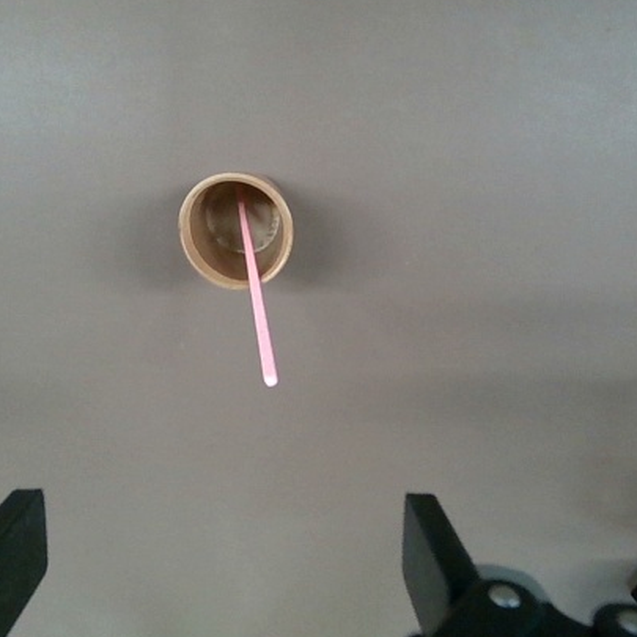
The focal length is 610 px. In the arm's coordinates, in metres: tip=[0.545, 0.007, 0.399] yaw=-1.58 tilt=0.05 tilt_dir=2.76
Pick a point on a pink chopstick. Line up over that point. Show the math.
Pink chopstick: pixel (255, 274)
Going straight down, the gripper lands at: (263, 277)
Offset right in the image ≈ -0.002 m
Offset up in the image ≈ 0.021 m
Image right, in the arm's axes = (cos(yaw), sin(yaw)) = (cos(-1.58), sin(-1.58)) = (-0.009, -1.000)
Image up, in the arm's axes = (-sin(yaw), cos(yaw)) = (1.000, -0.009)
Move = offset right × image right + offset up × image up = -0.002 × (-0.009, -1.000) + 0.021 × (1.000, -0.009) = (0.021, 0.002) m
Goal = tip + move = (0.545, 0.007) + (0.021, 0.002) = (0.566, 0.009) m
Distance to move = √(0.021² + 0.002²) = 0.021 m
Lined up to begin with (within 0.02 m)? 0.021 ≥ 0.02, so no
